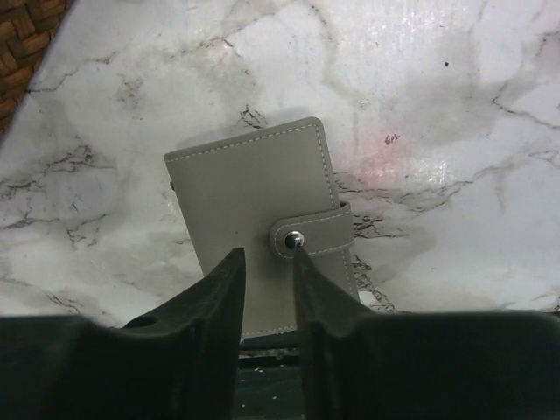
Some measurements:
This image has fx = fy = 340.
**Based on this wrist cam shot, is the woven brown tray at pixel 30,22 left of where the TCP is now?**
yes

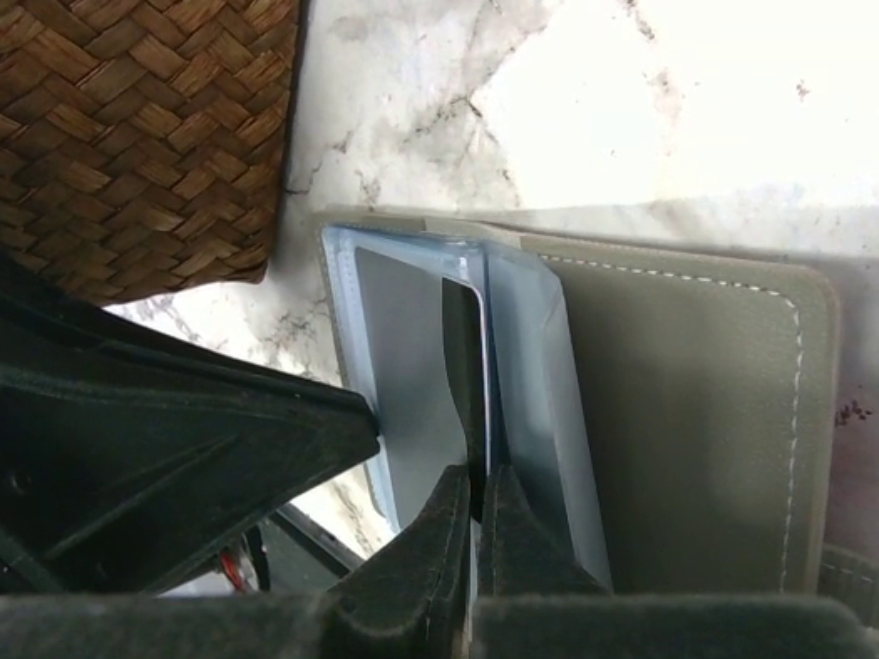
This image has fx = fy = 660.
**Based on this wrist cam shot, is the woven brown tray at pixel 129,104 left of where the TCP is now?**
yes

